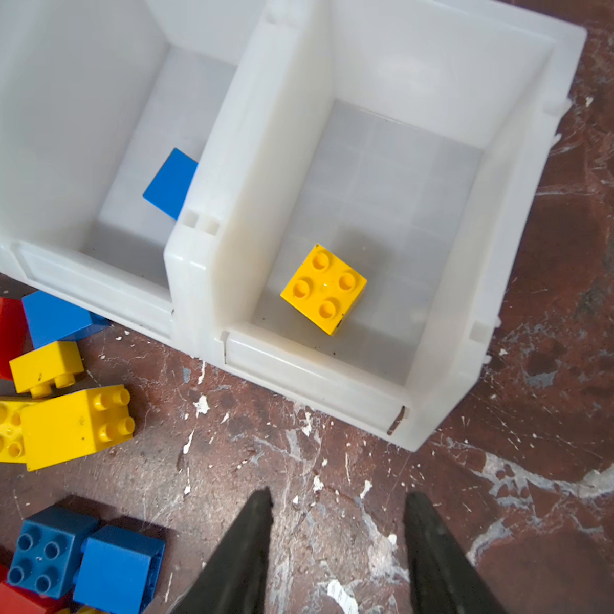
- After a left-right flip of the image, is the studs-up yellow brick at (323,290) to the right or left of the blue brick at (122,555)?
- left
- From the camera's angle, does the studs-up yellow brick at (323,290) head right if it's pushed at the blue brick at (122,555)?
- no
